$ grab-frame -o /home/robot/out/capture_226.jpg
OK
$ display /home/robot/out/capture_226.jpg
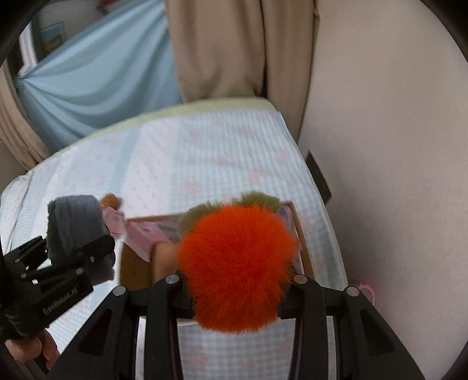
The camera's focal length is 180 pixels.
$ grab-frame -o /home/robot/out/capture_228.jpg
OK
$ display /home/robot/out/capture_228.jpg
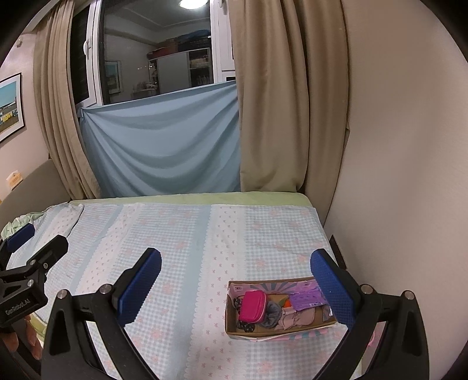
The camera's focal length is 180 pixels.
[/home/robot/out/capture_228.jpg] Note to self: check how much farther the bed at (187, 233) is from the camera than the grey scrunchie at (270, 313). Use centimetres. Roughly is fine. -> 37 centimeters.
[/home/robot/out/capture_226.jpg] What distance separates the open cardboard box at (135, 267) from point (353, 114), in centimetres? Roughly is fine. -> 68 centimeters.
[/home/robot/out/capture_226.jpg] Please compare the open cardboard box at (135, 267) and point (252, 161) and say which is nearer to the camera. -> The open cardboard box at (135, 267).
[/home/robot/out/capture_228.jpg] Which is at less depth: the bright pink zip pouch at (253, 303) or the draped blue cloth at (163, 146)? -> The bright pink zip pouch.
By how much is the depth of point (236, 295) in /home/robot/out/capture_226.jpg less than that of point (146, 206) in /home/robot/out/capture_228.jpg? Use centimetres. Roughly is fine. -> 88 centimeters.
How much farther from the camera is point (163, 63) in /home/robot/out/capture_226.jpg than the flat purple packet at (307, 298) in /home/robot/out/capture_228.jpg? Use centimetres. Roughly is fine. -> 20 centimeters.
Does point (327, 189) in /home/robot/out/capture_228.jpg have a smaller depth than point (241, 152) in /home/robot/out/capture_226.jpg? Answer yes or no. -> No.
